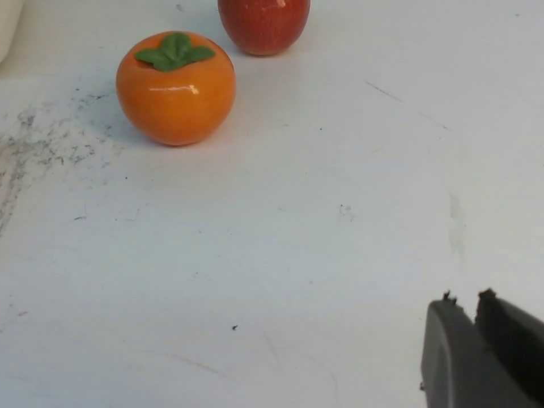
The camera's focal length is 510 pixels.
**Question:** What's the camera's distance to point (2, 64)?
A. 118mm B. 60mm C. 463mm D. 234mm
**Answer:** C

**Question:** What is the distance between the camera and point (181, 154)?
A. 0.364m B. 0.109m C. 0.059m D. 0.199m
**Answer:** A

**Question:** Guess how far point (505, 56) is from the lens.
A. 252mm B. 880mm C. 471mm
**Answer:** C

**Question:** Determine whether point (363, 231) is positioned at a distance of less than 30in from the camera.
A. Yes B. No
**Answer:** A

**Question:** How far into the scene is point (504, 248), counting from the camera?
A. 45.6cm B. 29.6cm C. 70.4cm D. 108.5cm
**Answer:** B

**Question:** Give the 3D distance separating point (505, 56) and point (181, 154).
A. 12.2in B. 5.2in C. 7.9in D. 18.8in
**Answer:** A

